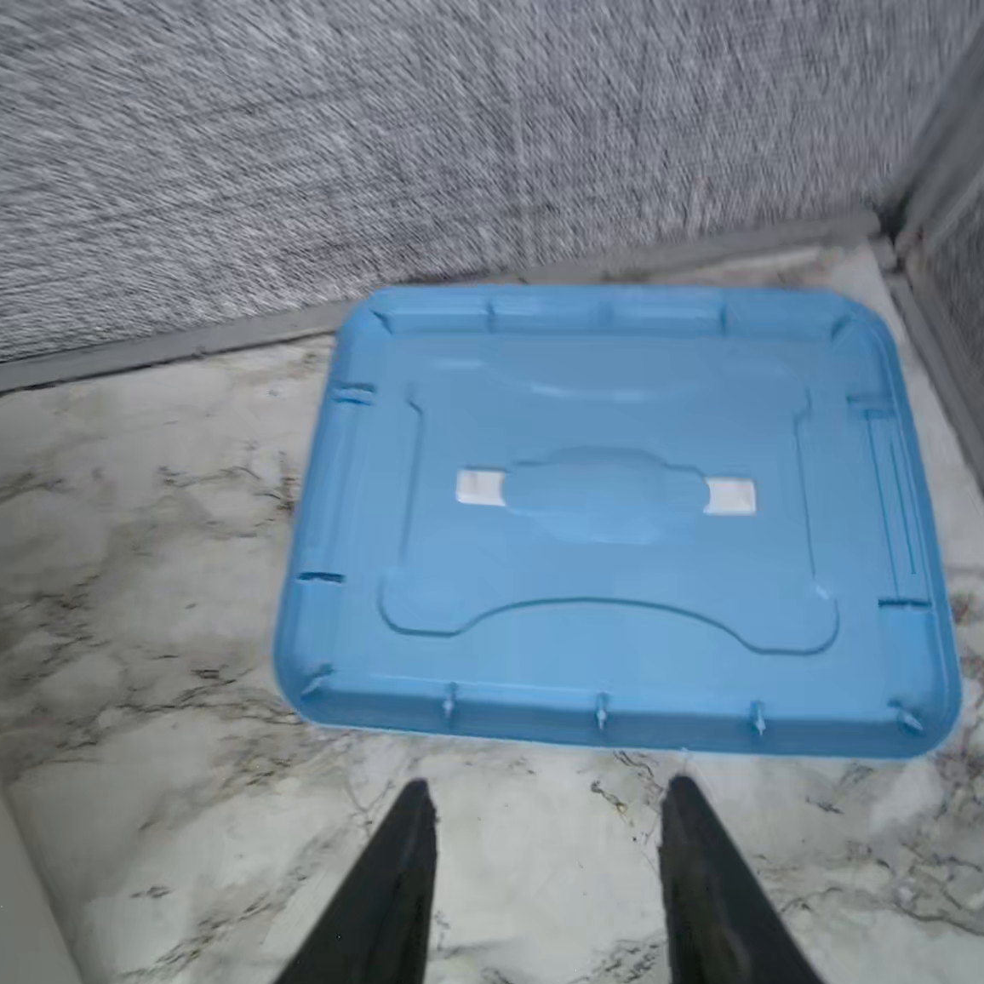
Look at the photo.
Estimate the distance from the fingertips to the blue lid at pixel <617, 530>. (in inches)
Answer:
9.0 inches.
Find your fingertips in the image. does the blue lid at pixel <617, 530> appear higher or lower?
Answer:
Higher.
